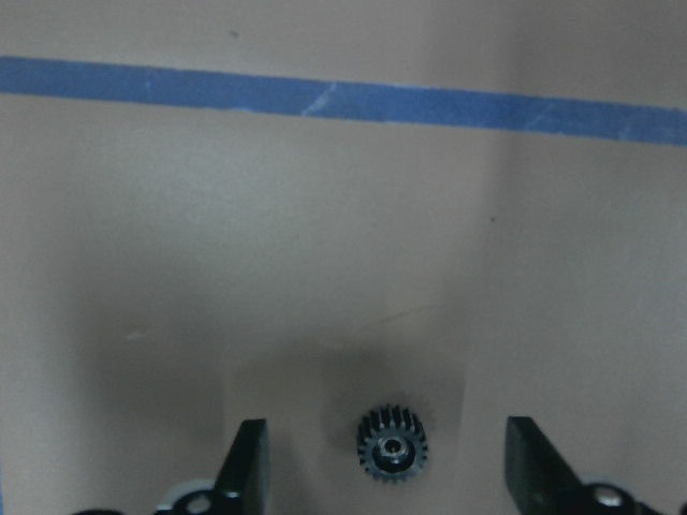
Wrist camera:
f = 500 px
Tell me how wide the gear is.
2.2 cm.
